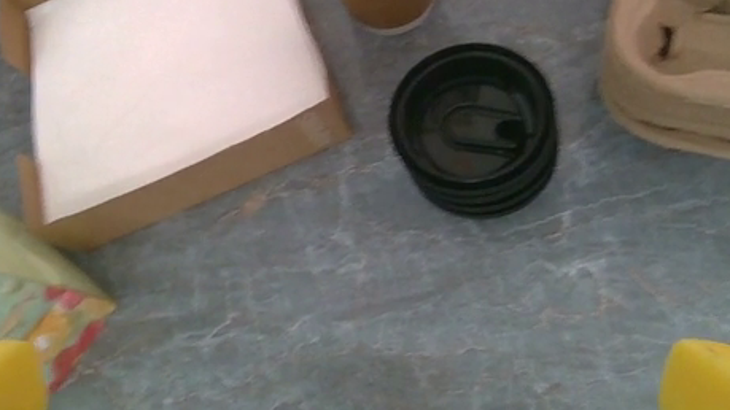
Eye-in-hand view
Current distance from fingertips to the lid near (471, 123)? I need it in cm. Tell me briefly.
It measures 27.2 centimetres.

how far sideways is the shallow cardboard box near (318, 127) from the tool tip
I need it in cm. Tell me briefly.
Looks like 1.9 centimetres to the left.

If I'm looking through this camera, how far away is the shallow cardboard box near (318, 127)? I need it in cm. Tell me briefly.
It's about 38.8 centimetres away.

